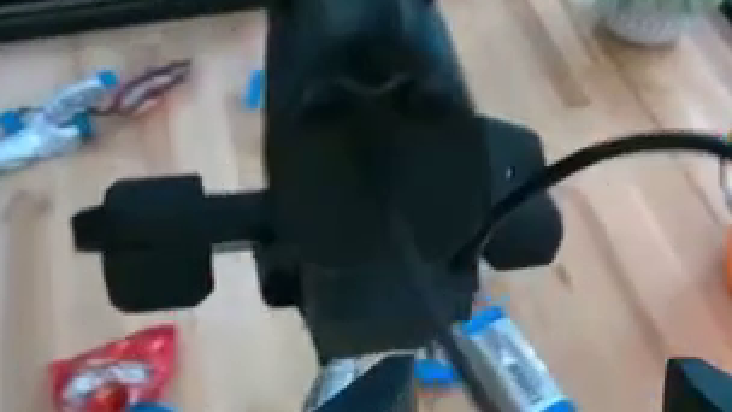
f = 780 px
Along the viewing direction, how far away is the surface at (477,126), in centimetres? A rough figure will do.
21 cm, roughly.
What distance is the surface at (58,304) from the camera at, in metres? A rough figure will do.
0.57 m from the camera.
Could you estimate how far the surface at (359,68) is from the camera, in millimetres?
Maybe 195 mm.
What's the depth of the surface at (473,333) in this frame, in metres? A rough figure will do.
0.52 m, roughly.
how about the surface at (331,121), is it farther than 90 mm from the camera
yes
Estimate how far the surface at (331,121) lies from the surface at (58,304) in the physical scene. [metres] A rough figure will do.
About 0.43 m apart.
